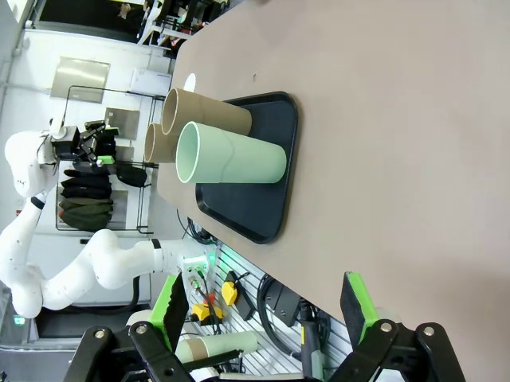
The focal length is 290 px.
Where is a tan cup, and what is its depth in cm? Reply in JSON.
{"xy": [185, 107], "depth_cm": 45.8}
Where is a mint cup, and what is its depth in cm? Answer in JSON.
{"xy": [213, 154], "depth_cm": 37.6}
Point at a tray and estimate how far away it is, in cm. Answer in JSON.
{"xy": [250, 208], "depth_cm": 54.5}
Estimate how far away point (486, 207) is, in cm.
21.7
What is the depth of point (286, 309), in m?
0.64
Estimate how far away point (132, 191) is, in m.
4.09
